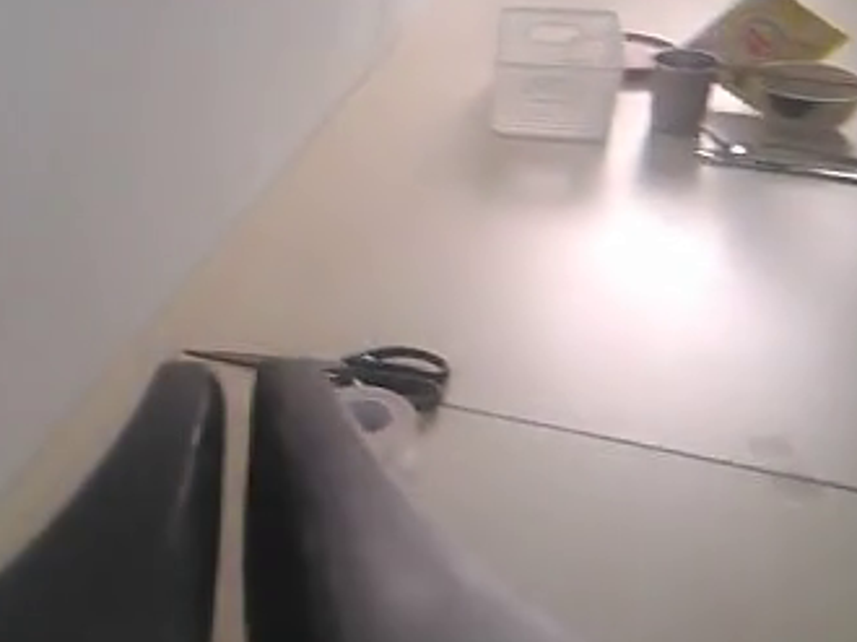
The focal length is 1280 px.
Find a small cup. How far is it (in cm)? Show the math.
Pixel: (681, 79)
Edges: (673, 132), (689, 51)
Apparent size = √((689 - 673)² + (132 - 51)²) = 83 px
Physical size ≈ 8.4 cm
Depth = focal length · physical size / apparent size = 1280 · 8.4 / 83 = 129.5 cm
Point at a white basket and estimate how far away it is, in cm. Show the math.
Pixel: (559, 61)
Edges: (498, 70), (619, 77)
Apparent size = √((619 - 498)² + (77 - 70)²) = 121 px
Physical size ≈ 11.9 cm
Depth = focal length · physical size / apparent size = 1280 · 11.9 / 121 = 125.9 cm
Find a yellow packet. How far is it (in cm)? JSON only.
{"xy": [767, 27], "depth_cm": 134.0}
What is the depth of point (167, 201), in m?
0.95
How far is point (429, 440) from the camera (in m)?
0.85
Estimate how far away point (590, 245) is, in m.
1.10
